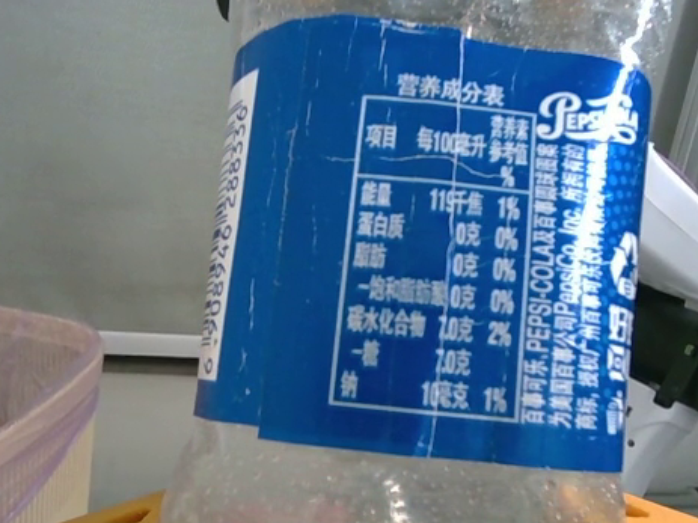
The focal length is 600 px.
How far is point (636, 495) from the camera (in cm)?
42.4
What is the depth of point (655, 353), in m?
0.414
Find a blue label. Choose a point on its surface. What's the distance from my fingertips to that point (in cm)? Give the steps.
Where the fingertips would meet: at (371, 516), depth ~ 9.3 cm
Blue label: at (428, 216), depth ~ 5.4 cm
Ahead = object depth - fingertip depth = 5.4 - 9.3 = -3.9 cm
Right of the fingertips ~ 0.4 cm
Down from the fingertips ~ -4.2 cm
Distance = sqrt(ahead**2 + right**2 + down**2) = sqrt((-3.9)**2 + 0.4**2 + (-4.2)**2) = 5.7 cm
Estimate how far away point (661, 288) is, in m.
0.390
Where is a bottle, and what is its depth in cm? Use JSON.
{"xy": [398, 484], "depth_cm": 5.2}
